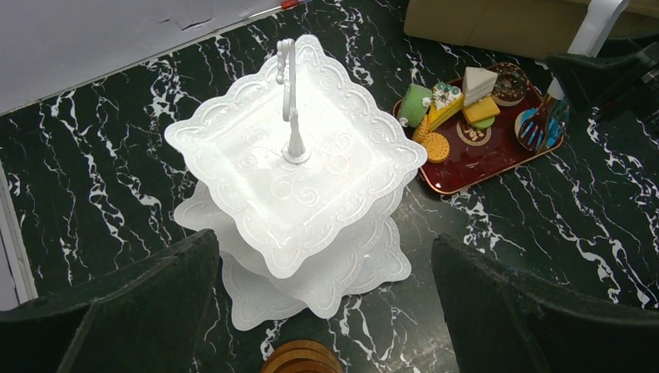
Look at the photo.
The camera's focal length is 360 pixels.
the spot at (53, 203) camera range (centimetres):
51.6
range to the spot at (266, 27) (centimetres):
62.7
the spot at (125, 237) camera range (centimetres):
50.5
the spot at (301, 218) or the spot at (204, 17) farther away:
spot at (204, 17)
the spot at (494, 191) z-depth (centimetres):
54.8
the spot at (484, 21) distance from lens (centimetres):
55.6
